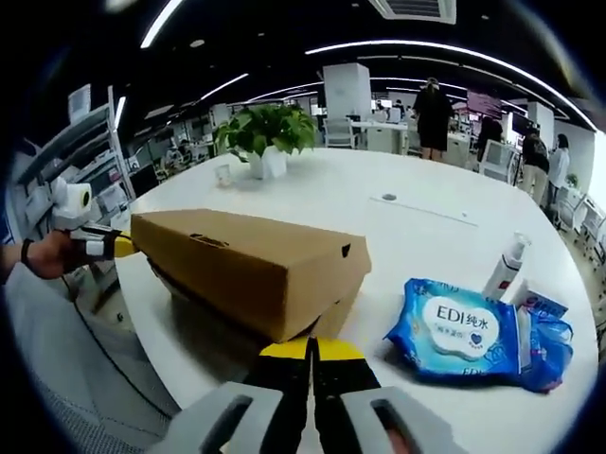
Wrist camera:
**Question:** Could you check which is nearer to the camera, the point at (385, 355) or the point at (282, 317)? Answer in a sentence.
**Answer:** The closer one is the point at (282, 317).

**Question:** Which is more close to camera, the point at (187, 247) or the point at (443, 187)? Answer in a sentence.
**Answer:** The closer one is the point at (187, 247).

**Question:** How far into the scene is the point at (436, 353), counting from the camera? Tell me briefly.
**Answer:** Somewhere near 155 mm.

